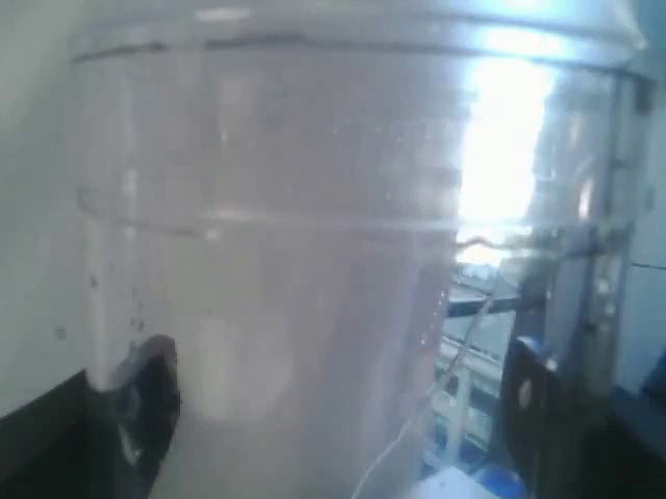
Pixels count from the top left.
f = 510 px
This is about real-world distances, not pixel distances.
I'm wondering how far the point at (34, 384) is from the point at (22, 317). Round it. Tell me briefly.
The distance is about 0.06 metres.
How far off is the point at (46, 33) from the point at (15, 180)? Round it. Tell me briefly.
That's roughly 0.11 metres.
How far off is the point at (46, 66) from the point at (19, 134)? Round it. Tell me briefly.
Just about 0.06 metres.
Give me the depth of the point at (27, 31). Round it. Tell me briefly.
Around 0.39 metres.
